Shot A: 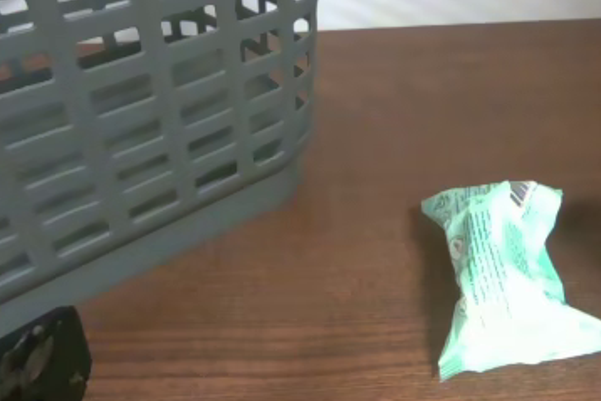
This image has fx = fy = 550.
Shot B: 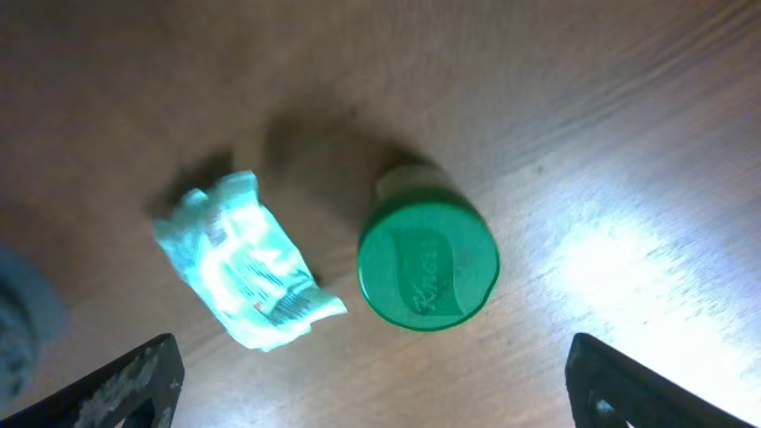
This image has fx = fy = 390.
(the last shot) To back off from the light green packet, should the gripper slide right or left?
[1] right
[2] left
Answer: [1] right
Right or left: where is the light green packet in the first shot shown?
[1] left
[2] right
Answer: [2] right
